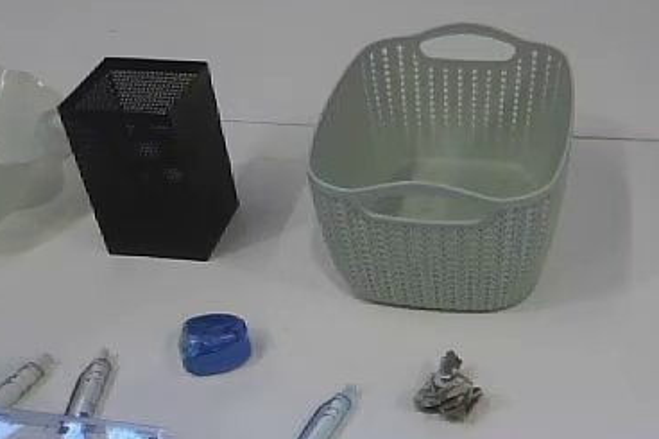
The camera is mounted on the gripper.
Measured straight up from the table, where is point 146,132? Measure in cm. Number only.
9
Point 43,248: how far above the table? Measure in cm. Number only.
0
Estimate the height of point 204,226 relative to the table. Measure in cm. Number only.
2
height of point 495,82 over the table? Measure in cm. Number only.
6
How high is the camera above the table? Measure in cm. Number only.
36
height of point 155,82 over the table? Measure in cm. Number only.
10
